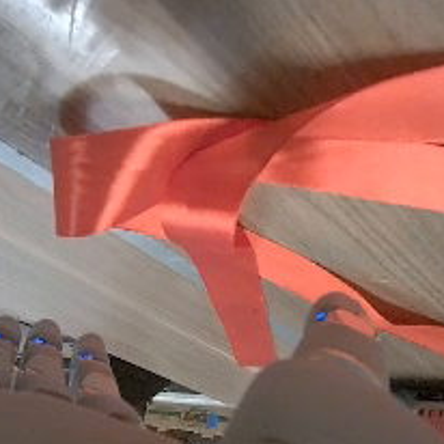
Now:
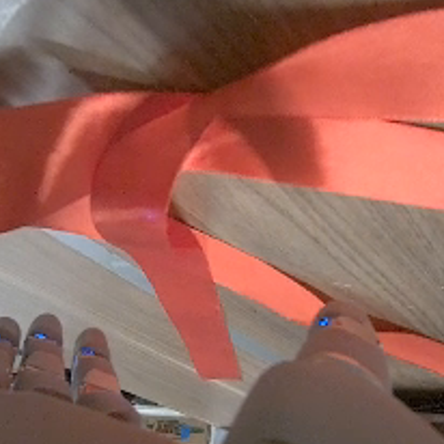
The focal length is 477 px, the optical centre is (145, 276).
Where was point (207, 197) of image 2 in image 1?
[262, 202]
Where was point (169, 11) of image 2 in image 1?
[244, 57]
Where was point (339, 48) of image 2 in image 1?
[389, 90]
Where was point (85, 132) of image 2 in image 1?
[162, 151]
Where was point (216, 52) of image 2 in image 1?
[281, 88]
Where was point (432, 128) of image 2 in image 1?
out of view
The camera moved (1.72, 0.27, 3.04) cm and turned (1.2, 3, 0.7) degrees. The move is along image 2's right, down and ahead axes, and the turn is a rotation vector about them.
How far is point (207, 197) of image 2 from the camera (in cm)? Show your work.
In image 1: (262, 202)
Lens distortion: small, but non-square pixels can throw off triangulation
Estimated depth: about 20.5 cm
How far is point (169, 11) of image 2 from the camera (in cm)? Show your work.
In image 1: (244, 57)
Lens distortion: small, but non-square pixels can throw off triangulation
Estimated depth: about 13.0 cm
